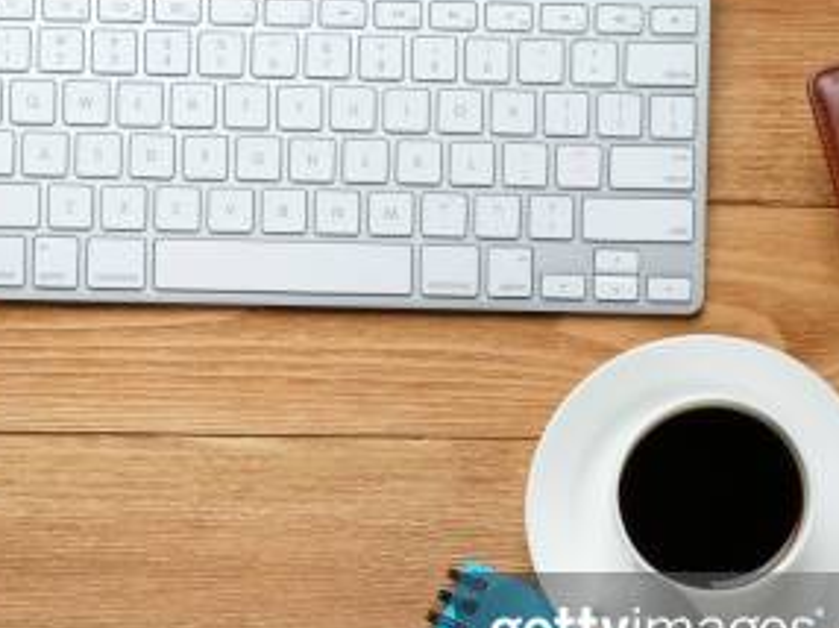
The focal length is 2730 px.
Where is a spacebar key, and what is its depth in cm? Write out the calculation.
Position in the image: (283, 268)
Edge pixels: (156, 265), (409, 268)
Span in the image = sqrt((409 - 156)^2 + (268 - 265)^2) = 253 px
Actual span ≈ 9.0 cm
Depth = focal length * actual span / span in the image = 2730 * 9.0 / 253 = 97.1 cm
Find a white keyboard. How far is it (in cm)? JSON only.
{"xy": [309, 127], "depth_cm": 97.9}
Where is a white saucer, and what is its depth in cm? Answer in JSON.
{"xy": [690, 382], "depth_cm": 96.5}
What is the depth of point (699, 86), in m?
0.981
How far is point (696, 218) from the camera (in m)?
0.977
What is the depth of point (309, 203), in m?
0.976
